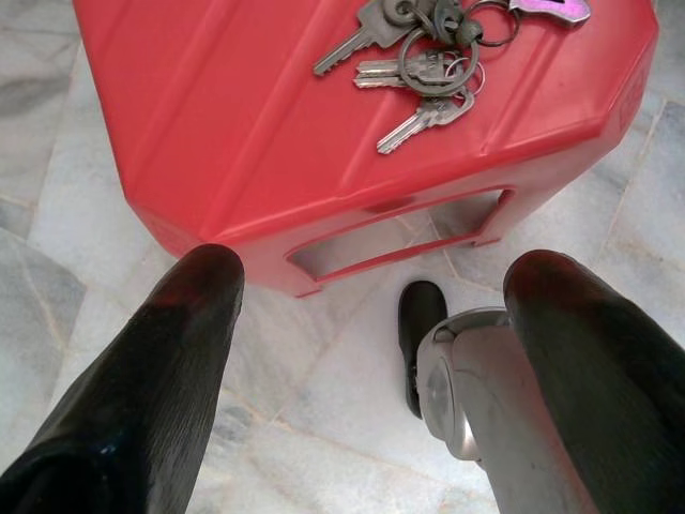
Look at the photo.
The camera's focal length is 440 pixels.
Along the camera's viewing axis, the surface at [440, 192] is 0.230 m out.
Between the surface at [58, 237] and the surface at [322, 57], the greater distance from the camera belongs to the surface at [58, 237].
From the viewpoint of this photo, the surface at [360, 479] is 0.629 m away.
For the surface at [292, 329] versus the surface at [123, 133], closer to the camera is the surface at [123, 133].
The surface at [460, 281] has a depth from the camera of 0.627 m.
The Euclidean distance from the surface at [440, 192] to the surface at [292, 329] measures 0.456 m.
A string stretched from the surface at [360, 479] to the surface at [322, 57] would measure 0.599 m.
